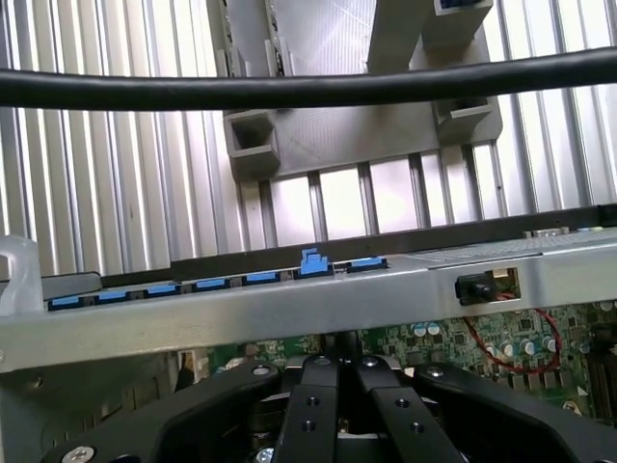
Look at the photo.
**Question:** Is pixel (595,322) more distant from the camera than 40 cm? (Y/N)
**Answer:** N

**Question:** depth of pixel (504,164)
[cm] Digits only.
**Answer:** 28.7

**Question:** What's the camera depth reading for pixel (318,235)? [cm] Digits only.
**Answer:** 29.4

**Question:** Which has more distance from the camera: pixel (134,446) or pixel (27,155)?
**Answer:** pixel (27,155)

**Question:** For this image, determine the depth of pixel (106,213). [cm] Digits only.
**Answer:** 30.7

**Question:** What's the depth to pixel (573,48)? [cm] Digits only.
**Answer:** 28.7

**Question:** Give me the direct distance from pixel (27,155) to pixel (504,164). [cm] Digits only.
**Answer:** 38.5

